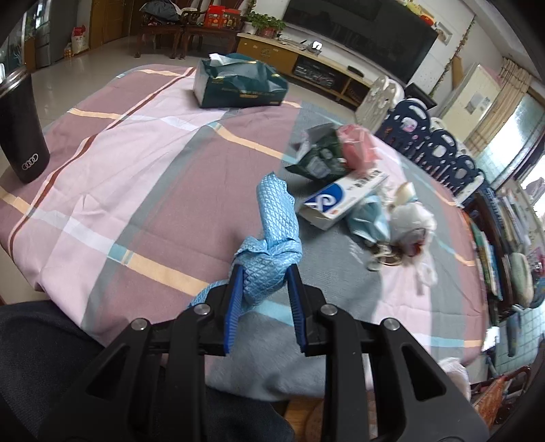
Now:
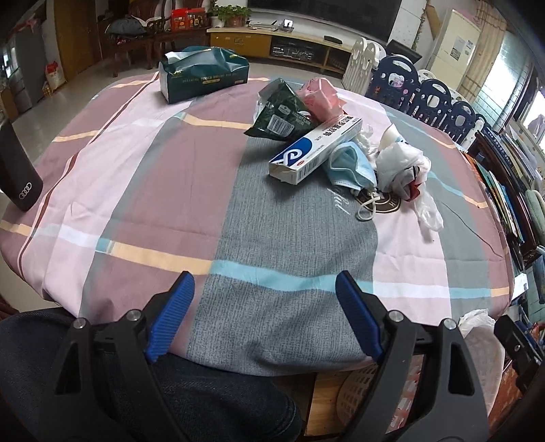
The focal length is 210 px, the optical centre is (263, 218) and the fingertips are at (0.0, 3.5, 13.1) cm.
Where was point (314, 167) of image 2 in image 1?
[341, 216]
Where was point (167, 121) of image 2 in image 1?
[201, 129]
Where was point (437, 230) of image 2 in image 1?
[430, 286]
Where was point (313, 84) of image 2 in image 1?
[353, 132]
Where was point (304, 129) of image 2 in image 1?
[336, 175]
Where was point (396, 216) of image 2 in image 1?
[399, 269]
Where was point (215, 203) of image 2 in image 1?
[245, 232]
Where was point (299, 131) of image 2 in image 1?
[333, 175]
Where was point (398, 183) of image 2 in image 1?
[406, 240]
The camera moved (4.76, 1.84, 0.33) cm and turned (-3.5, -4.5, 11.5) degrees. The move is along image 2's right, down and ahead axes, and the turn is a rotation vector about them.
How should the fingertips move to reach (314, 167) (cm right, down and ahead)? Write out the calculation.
Same point in image 1: (341, 216)
Lens distortion: too large to triangulate
Estimated depth ≈ 20.8 cm
Right of the camera ≈ 5.2 cm
Down from the camera ≈ -5.3 cm
From the fingertips = (right, down, depth) − fingertips = (5.2, -5.3, 20.8) − (0.0, 3.5, 13.1) = (5.2, -8.8, 7.7) cm
Between the fingers? no
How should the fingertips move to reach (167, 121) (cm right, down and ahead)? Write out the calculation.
Same point in image 1: (201, 129)
Lens distortion: too large to triangulate
Estimated depth ≈ 25.1 cm
Right of the camera ≈ -13.6 cm
Down from the camera ≈ -13.7 cm
From the fingertips = (right, down, depth) − fingertips = (-13.6, -13.7, 25.1) − (0.0, 3.5, 13.1) = (-13.6, -17.2, 12.0) cm
Between the fingers? no
